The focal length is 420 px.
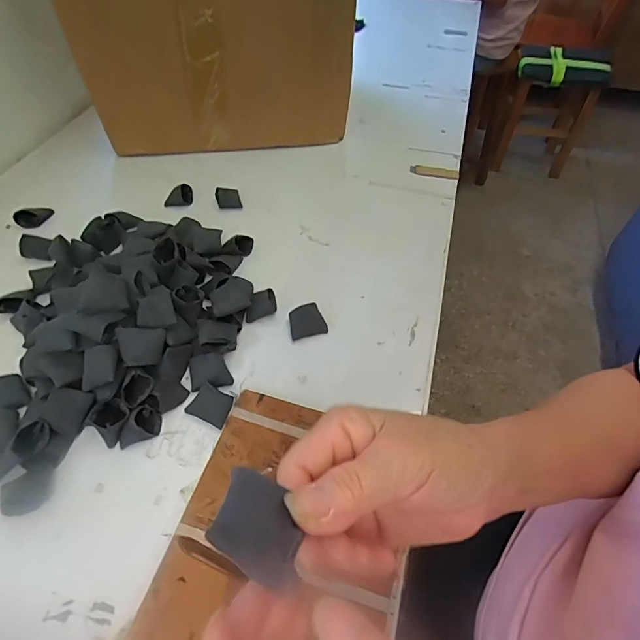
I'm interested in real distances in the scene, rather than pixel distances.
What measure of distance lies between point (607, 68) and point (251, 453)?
182.4 cm

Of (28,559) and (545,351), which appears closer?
(28,559)

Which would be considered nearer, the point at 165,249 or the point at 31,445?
the point at 31,445

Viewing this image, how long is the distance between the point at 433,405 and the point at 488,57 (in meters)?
1.043

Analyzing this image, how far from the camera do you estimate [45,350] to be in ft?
1.273

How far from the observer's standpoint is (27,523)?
35.5 cm

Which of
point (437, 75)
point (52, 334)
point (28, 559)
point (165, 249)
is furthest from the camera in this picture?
point (437, 75)

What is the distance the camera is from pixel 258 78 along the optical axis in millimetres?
698

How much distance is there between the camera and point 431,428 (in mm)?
197

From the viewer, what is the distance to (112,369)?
0.376 metres

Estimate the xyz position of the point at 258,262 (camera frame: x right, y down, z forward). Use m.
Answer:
(-0.080, -0.075, 0.541)

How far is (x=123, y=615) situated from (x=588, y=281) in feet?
5.528

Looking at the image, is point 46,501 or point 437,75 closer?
point 46,501

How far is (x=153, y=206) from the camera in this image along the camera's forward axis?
617 mm

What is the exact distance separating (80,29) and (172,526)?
0.628 metres

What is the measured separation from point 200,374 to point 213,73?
17.55 inches

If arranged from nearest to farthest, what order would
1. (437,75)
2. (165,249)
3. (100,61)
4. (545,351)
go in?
(165,249) < (100,61) < (437,75) < (545,351)

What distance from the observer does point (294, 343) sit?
1.518 feet

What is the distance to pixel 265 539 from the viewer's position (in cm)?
13.7

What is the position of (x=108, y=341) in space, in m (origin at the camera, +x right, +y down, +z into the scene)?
(-0.199, 0.020, 0.389)

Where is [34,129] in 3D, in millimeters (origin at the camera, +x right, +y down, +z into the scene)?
(-478, -318, 695)

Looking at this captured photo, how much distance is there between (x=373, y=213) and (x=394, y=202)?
0.043m

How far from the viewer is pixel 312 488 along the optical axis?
166mm
